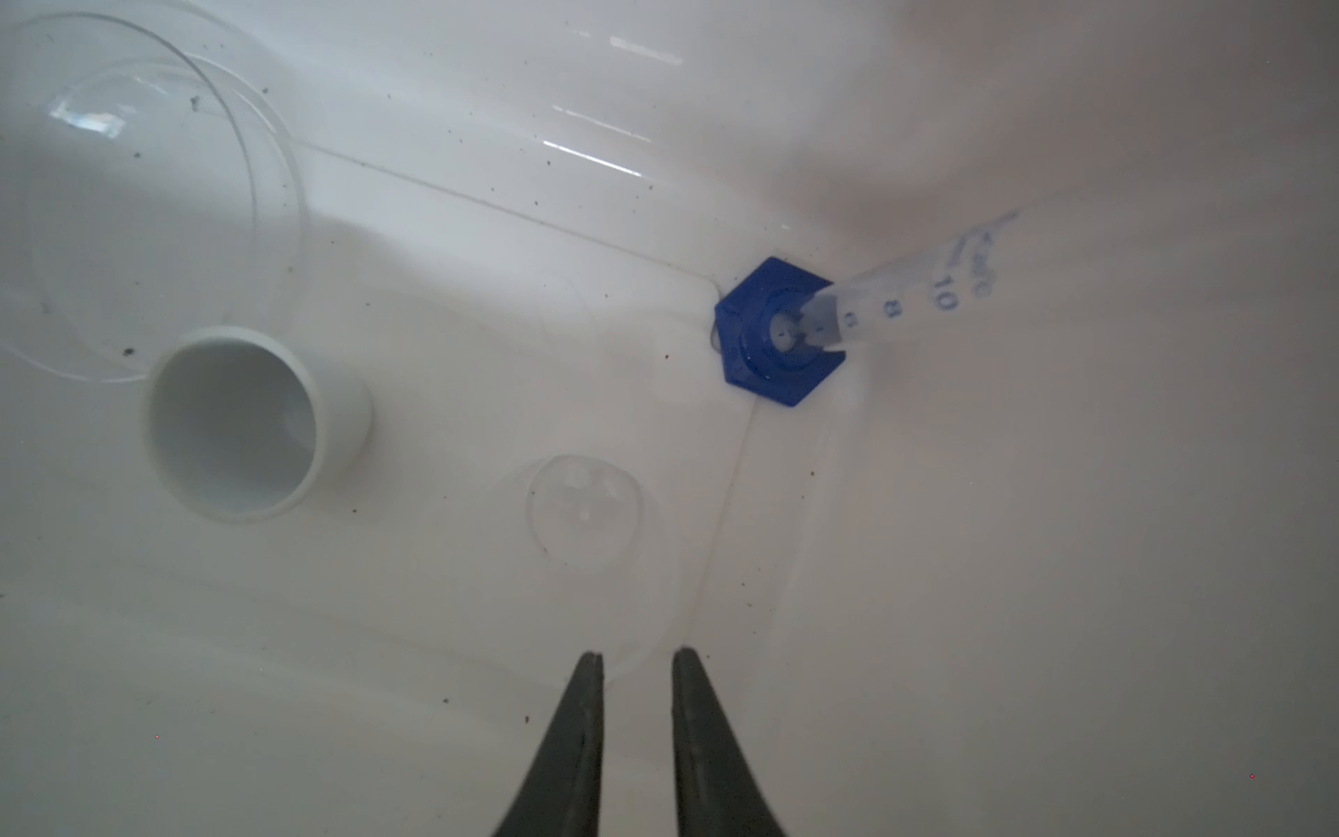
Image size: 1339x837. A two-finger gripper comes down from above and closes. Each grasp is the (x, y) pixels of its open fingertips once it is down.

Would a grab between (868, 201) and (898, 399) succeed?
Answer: Yes

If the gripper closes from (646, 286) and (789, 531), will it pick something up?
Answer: No

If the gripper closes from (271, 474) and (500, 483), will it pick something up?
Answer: No

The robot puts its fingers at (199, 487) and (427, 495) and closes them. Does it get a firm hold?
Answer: Yes

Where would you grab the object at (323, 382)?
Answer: [[286, 293], [335, 531]]

